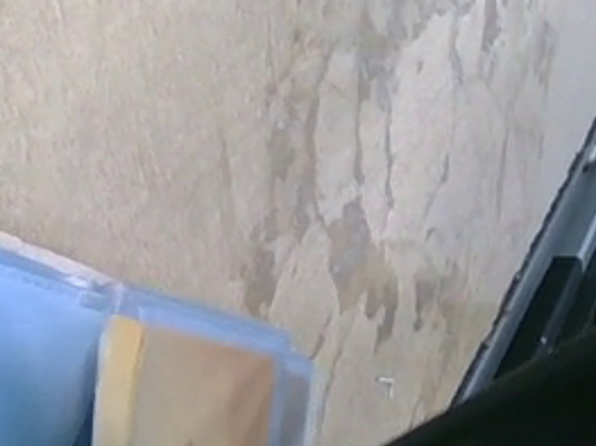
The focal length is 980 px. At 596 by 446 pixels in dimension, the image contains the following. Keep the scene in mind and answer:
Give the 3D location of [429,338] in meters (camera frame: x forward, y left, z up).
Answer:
(0.310, -0.040, -0.036)

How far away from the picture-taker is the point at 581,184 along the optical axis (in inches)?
18.71

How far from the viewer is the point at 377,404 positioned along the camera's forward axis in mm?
277

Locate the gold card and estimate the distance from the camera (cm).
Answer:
(193, 426), 17.2 cm

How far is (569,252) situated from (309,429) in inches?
10.00

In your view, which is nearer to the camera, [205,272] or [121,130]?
[121,130]

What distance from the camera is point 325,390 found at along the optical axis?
0.818ft

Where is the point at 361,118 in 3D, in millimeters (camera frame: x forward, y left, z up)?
(264, -15, 26)

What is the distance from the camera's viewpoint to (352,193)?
26.0cm

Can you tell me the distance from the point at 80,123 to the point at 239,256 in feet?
0.188

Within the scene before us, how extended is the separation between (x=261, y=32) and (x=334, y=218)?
0.054m

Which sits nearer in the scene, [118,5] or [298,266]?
[118,5]

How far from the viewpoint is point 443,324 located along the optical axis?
321 mm

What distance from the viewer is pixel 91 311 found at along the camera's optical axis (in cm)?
14.7

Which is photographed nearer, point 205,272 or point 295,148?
point 205,272

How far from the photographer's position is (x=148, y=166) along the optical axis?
183mm

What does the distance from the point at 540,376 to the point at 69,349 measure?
0.072 meters

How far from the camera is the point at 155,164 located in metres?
0.185
